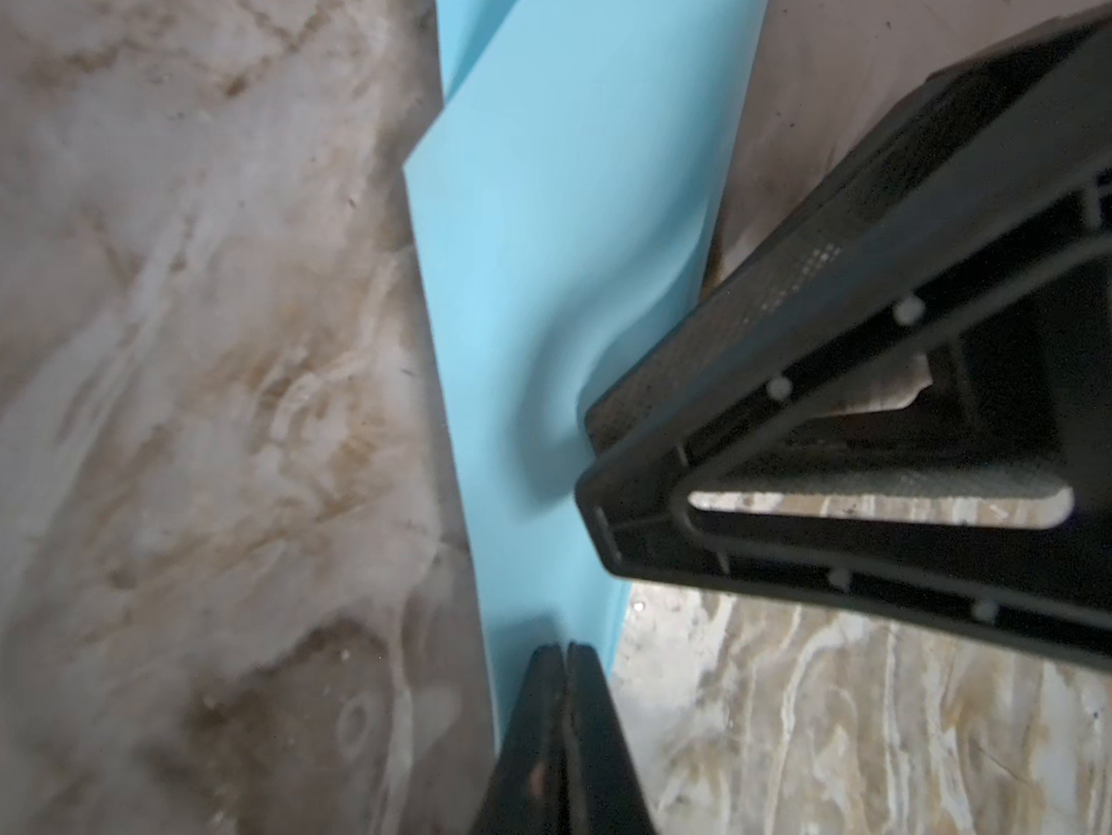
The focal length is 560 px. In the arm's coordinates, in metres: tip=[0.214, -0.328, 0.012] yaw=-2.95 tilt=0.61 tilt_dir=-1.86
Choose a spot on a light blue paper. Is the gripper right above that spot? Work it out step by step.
Light blue paper: at (566, 170)
Where the gripper would land: (555, 676)
Error right in the image ≈ 0.001 m
Error up in the image ≈ 0.085 m
Image right, in the arm's axes = (cos(yaw), sin(yaw)) = (cos(-2.95), sin(-2.95)) = (-0.982, -0.190)
Image up, in the arm's axes = (-sin(yaw), cos(yaw)) = (0.190, -0.982)
Move = error right · image right + error up · image up = 0.001 · (-0.982, -0.190) + 0.085 · (0.190, -0.982) = (0.015, -0.084) m
Target = tip + move = (0.214, -0.328) + (0.015, -0.084) = (0.229, -0.412) m
Distance to move = √(0.015² + (-0.084)²) = 0.085 m
Lined up (within 0.02 m)? 0.085 ≥ 0.02, so no
